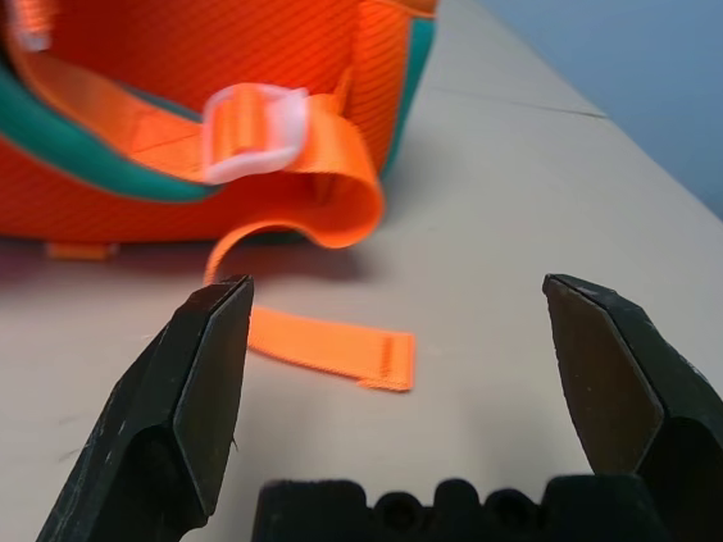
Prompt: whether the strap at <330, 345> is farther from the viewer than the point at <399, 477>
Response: Yes.

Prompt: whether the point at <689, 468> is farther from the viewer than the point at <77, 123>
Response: No.

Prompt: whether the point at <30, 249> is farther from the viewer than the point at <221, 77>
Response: Yes.

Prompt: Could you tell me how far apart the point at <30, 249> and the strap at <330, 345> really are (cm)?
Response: Roughly 12 centimeters.

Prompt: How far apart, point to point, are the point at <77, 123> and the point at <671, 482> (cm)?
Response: Roughly 16 centimeters.

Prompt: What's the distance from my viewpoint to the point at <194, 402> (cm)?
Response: Roughly 8 centimeters.

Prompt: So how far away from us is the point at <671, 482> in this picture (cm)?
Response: Roughly 8 centimeters.

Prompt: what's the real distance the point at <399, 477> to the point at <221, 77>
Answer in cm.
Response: Roughly 14 centimeters.

